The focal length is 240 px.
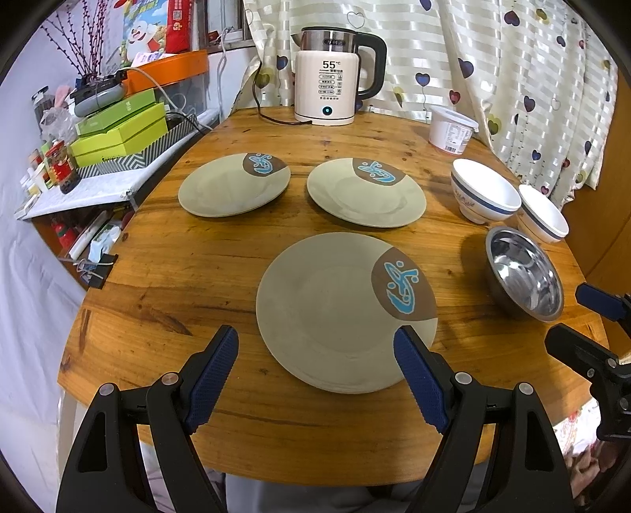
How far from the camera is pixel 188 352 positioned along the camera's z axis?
0.170m

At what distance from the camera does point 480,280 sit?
8.78 inches

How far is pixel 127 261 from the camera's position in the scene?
22.5cm

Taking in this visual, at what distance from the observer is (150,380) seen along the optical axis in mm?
150

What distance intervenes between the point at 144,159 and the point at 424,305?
52.1cm

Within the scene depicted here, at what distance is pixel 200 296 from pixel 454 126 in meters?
0.539

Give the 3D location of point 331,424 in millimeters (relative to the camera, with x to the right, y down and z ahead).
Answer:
(13, 112, 143)

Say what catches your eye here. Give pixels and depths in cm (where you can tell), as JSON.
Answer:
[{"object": "white lidded tub", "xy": [452, 128], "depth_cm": 38.8}, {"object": "round wooden table", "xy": [190, 276], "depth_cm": 21.7}, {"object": "steel bowl", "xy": [524, 272]}, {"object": "white electric kettle", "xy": [326, 78], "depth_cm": 39.4}]

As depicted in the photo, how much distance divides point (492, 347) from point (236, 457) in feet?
0.774

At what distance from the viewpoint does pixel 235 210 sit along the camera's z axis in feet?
0.839

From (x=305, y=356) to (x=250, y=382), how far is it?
46 millimetres

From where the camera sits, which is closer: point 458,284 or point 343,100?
point 458,284

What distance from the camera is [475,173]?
28.2 centimetres

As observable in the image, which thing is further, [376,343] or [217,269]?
[217,269]

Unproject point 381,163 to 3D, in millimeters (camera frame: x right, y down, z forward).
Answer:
(99, -147, 325)

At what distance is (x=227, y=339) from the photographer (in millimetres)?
100

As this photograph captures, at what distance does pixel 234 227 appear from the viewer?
0.259 meters

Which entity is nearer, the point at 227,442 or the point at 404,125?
the point at 227,442
